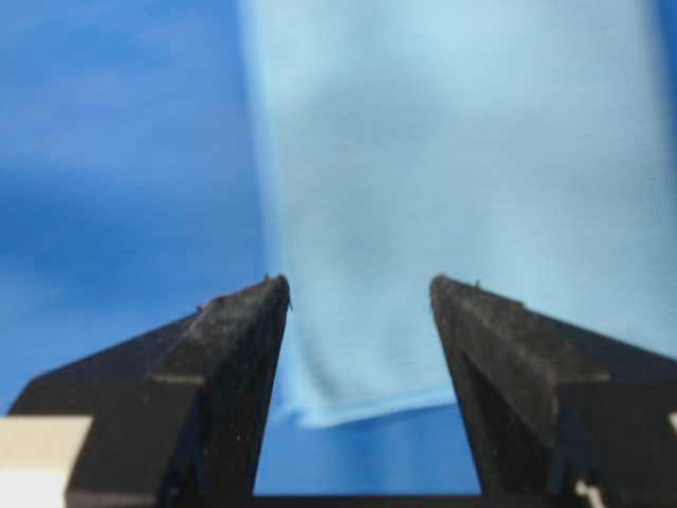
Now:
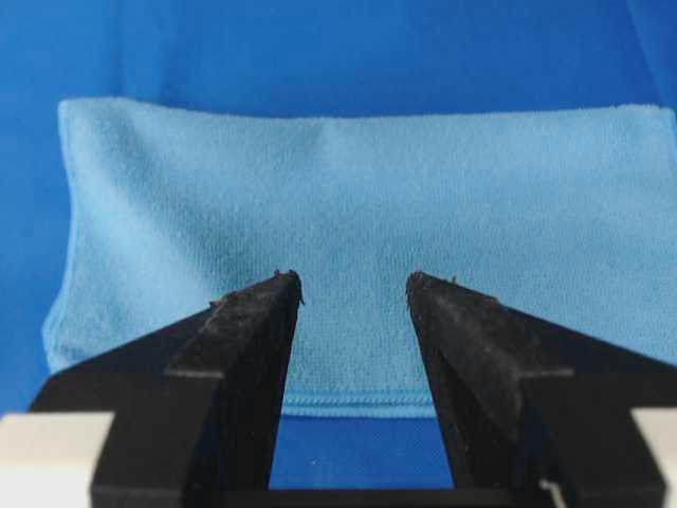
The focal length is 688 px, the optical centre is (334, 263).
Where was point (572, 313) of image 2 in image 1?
out of view
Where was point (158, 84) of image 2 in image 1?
out of view
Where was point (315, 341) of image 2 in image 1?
[623, 246]
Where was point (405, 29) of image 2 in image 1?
out of view
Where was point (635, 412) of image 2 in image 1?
on the gripper
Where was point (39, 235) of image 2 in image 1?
[248, 125]
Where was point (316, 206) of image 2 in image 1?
[611, 53]
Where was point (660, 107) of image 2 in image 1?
out of view
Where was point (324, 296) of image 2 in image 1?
[630, 183]
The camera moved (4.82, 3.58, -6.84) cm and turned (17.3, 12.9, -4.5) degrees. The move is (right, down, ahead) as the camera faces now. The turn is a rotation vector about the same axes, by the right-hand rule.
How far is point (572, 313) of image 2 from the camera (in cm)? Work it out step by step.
Same point in image 1: out of view, so can't triangulate
Depth ≈ 30.1 cm
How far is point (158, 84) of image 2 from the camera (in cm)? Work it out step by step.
Same point in image 1: out of view, so can't triangulate
Depth ≈ 36.6 cm
